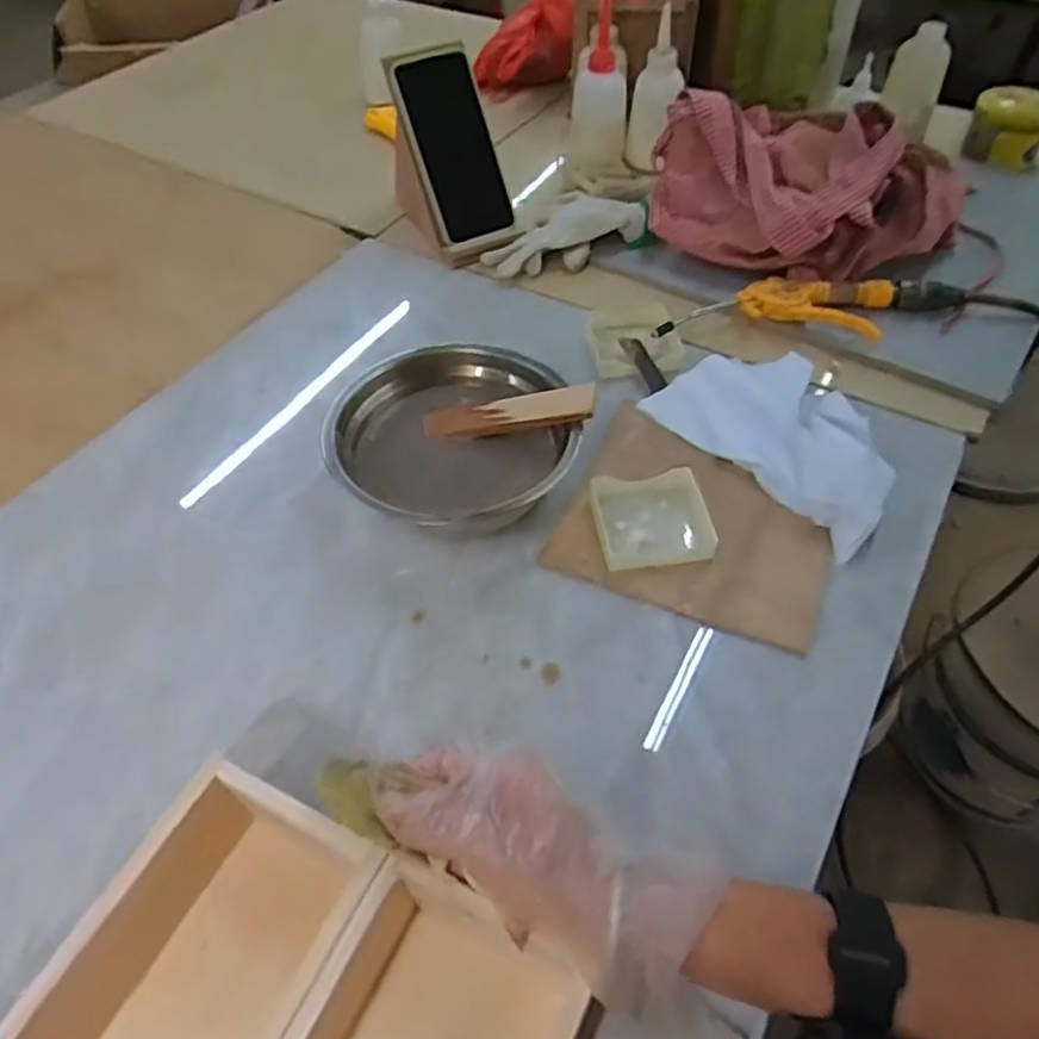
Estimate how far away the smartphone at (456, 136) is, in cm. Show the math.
Opposite edges: (420, 50), (480, 252)
True size across the line of sight ≈ 20.2 cm
Size in pixels = √((480 − 420)² + (252 − 50)²) = 211 px
Focal length ≈ 760 px
Distance = focal length × true size ÷ size in pixels = 760 × 20.2 ÷ 211 = 72.8 cm
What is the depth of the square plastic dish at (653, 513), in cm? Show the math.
Opposite edges: (595, 528), (710, 514)
True size across the line of sight ≈ 8.0 cm
Size in pixels = √((710 − 595)² + (528 − 514)²) = 116 px
Distance = focal length × true size ÷ size in pixels = 760 × 8.0 ÷ 116 = 52.4 cm
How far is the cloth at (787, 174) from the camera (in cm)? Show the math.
Opposite edges: (656, 178), (965, 203)
True size across the line of sight ≈ 29.1 cm
Size in pixels = √((965 − 656)² + (203 − 178)²) = 310 px
Distance = focal length × true size ÷ size in pixels = 760 × 29.1 ÷ 310 = 71.3 cm
